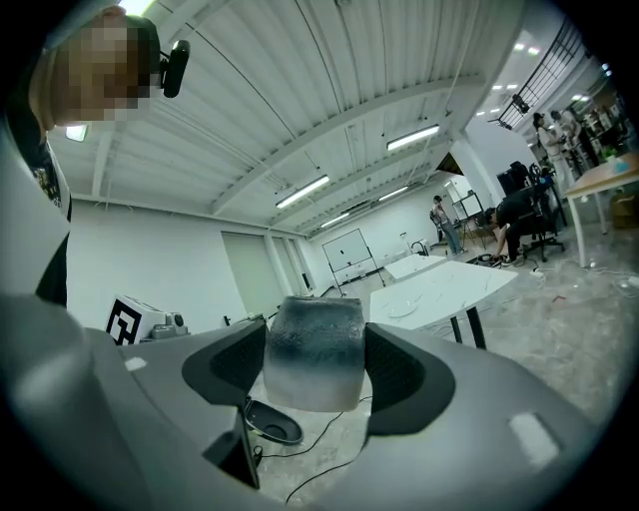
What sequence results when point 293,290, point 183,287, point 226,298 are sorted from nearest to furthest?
point 183,287 < point 226,298 < point 293,290

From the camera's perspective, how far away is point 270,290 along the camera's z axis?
11.645 ft

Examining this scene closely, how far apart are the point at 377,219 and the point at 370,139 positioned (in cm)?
297.0

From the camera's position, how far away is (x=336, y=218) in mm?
4779

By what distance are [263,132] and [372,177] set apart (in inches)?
129.57

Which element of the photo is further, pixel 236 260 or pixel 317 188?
pixel 317 188

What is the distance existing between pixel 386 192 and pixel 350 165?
224.5 centimetres

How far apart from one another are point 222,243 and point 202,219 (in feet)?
1.935

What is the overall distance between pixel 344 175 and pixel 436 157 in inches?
120.60

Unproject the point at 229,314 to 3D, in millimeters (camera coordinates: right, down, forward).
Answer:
(-1442, 1056, 2145)

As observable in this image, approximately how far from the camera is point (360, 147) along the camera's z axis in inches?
98.74

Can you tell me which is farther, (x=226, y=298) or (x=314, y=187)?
(x=314, y=187)

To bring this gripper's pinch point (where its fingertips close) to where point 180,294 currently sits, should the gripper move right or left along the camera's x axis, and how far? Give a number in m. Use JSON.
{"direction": "left", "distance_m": 1.854}

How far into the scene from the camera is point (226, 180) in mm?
2038

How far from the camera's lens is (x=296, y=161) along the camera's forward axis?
231.8 centimetres

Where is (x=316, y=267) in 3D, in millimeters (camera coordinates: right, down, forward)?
(-54, 606, 5139)

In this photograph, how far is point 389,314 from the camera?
68.2 centimetres

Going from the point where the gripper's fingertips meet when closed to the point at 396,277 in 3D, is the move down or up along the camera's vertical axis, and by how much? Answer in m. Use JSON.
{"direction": "down", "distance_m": 0.332}

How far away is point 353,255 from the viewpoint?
415.7 centimetres

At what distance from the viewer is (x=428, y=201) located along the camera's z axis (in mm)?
4304

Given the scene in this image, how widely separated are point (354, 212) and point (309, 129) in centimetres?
342.5

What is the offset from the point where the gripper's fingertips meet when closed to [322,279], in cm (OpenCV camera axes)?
(19.6, 98.2, 508.2)

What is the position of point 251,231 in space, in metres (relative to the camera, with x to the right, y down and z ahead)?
(-1.674, -0.487, 3.600)

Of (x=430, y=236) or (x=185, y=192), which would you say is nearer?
(x=185, y=192)

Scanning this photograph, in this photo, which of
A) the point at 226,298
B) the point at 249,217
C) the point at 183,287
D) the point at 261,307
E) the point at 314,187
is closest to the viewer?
the point at 183,287

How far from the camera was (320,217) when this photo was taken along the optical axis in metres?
4.794

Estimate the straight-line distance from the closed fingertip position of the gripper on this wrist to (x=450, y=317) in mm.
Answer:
643
